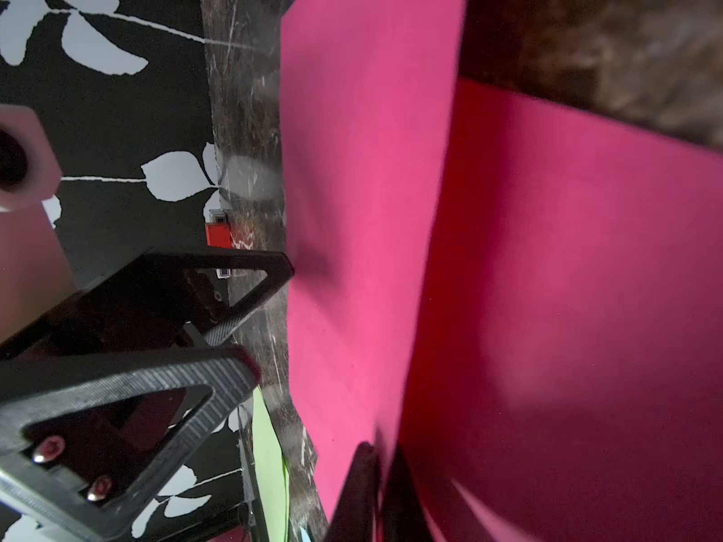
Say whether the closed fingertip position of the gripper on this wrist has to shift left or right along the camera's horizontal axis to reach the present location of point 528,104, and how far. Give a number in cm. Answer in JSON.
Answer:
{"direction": "right", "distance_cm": 2.3}

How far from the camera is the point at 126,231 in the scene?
51.4cm

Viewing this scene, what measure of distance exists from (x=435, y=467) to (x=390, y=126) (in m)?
0.081

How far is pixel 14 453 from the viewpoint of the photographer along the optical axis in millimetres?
86

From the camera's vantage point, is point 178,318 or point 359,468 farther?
point 178,318

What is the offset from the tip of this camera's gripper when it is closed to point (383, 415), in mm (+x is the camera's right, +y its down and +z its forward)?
(3, -9, 3)

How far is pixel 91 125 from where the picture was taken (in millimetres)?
460

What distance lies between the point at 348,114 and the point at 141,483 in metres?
0.130

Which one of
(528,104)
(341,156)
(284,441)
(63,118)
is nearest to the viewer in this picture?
(528,104)

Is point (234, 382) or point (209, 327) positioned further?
point (209, 327)

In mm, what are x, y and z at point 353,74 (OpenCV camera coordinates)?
(-2, -52, 88)

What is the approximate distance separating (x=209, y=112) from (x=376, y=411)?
1.858 ft

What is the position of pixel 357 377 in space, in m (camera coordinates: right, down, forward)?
(-0.001, 0.038, 0.115)

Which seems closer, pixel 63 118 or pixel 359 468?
pixel 359 468

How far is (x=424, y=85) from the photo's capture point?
0.201 ft

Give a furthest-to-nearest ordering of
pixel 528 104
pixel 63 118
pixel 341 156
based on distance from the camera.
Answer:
pixel 63 118 > pixel 341 156 > pixel 528 104

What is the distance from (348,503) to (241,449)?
2.525 ft

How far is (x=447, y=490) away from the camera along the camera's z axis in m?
0.075

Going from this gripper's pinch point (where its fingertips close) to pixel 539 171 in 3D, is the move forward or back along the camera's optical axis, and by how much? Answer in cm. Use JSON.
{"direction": "back", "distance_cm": 4.4}

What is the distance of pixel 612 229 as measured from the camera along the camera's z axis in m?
0.044

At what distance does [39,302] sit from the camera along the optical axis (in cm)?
13.0

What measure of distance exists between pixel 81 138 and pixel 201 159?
15.1 centimetres

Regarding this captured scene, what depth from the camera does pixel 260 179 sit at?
23.4 centimetres

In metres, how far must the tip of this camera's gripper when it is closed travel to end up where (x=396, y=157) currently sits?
0.081

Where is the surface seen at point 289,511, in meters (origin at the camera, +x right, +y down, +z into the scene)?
(-0.064, 0.201, 0.271)

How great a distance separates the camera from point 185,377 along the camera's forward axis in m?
0.098
